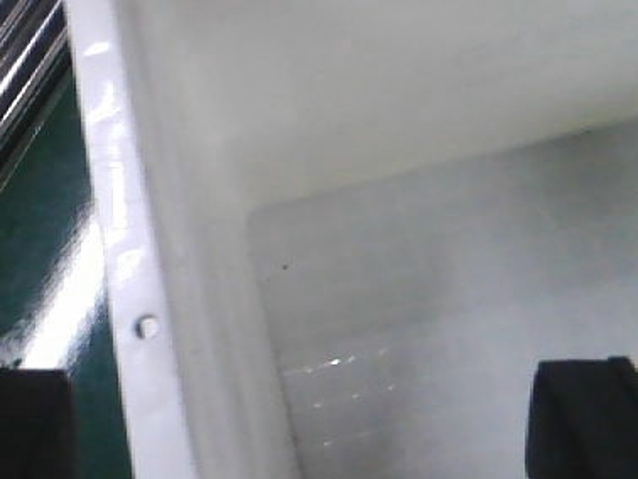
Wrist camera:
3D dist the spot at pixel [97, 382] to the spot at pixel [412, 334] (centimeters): 15.0
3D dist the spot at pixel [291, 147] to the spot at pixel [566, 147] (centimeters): 15.1
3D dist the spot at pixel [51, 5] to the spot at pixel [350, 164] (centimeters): 22.7
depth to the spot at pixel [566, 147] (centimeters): 42.4
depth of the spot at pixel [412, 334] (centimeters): 38.9
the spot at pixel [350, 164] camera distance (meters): 0.394
